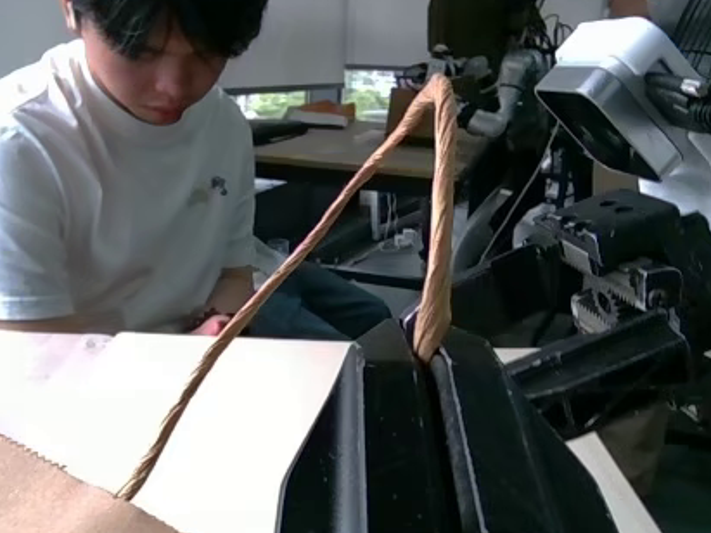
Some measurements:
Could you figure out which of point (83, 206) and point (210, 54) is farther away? Comparing point (83, 206) with point (210, 54), the object at greater depth is point (83, 206).
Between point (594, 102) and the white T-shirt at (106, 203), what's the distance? Point (594, 102) and the white T-shirt at (106, 203) sit about 74 cm from each other.
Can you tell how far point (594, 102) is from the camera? In camera coordinates, point (594, 102) has a depth of 20 cm.
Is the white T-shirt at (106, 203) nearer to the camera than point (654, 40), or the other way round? Checking point (654, 40) against the white T-shirt at (106, 203), the one with less depth is point (654, 40).
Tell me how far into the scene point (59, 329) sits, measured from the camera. The distance from the camera to point (59, 329) is 78 cm.
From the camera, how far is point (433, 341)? The camera's distance to point (433, 341) comes out to 8 cm.
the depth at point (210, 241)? The distance from the camera to point (210, 241) is 95 cm.
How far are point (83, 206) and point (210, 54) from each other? A string stretched from point (83, 206) to point (210, 54) would measure 25 cm.
